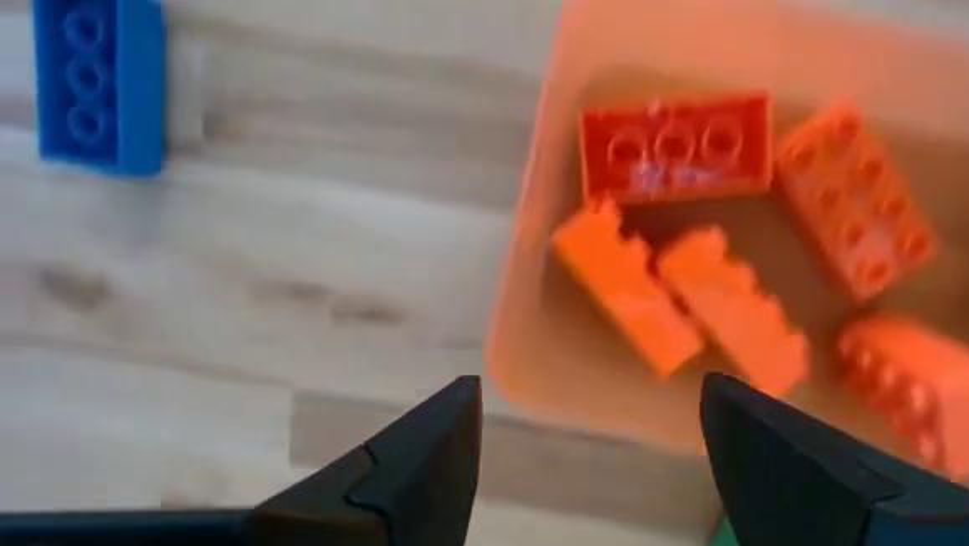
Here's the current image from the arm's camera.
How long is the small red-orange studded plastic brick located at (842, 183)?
0.063 m
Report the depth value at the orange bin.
0.194 m
